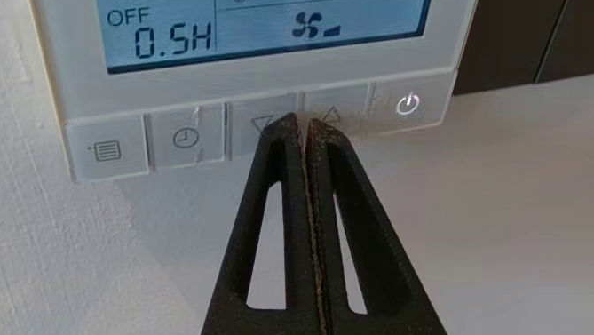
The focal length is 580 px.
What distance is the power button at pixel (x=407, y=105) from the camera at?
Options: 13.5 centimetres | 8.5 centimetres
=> 13.5 centimetres
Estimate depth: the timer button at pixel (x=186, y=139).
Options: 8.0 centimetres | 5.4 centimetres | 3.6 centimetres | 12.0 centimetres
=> 12.0 centimetres
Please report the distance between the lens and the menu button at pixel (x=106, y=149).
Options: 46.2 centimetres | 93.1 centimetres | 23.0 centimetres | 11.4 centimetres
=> 11.4 centimetres
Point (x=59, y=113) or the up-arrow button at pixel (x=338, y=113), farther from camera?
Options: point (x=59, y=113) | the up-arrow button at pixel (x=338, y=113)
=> the up-arrow button at pixel (x=338, y=113)
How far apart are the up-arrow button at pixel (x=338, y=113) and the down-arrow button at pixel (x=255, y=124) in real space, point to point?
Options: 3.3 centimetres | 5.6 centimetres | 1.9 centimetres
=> 1.9 centimetres
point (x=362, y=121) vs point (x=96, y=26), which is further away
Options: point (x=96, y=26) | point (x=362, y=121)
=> point (x=362, y=121)
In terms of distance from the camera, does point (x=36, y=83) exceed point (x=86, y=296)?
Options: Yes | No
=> No
